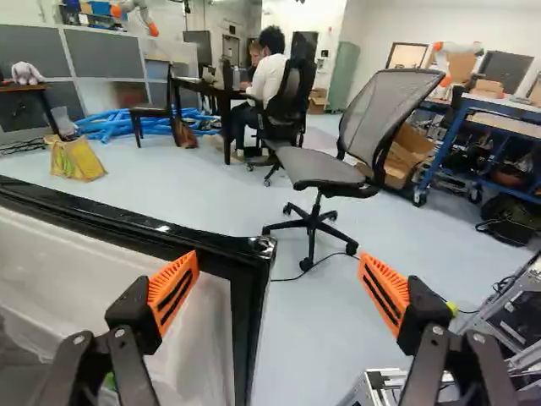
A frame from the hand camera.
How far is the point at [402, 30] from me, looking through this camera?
~483.5 cm
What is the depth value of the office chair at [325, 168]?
~108.4 cm
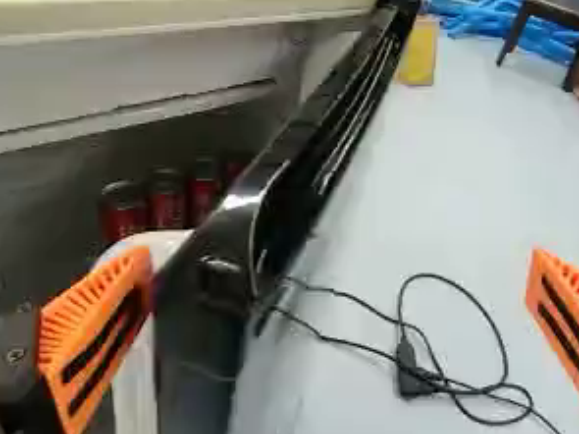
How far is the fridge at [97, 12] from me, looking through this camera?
~33.0 cm
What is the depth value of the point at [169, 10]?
~35.9 cm
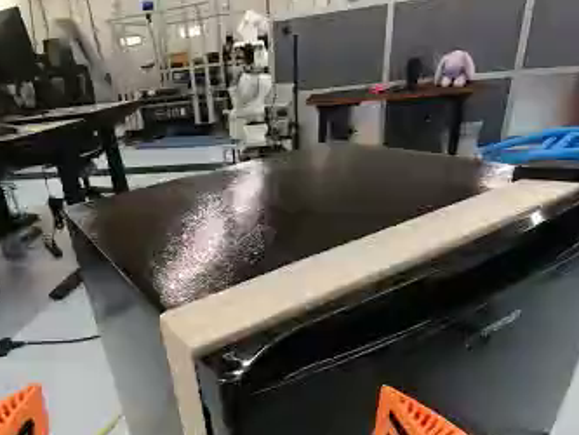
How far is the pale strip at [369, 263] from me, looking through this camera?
~32.1 cm
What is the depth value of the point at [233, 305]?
~26.9 cm
